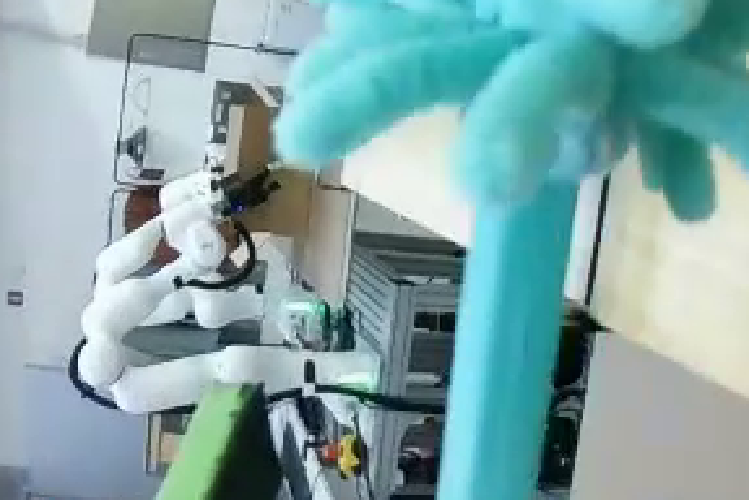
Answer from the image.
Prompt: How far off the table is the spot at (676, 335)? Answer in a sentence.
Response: It's 0.0 cm up.

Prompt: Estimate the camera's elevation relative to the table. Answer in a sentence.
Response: It's 16.0 cm up.

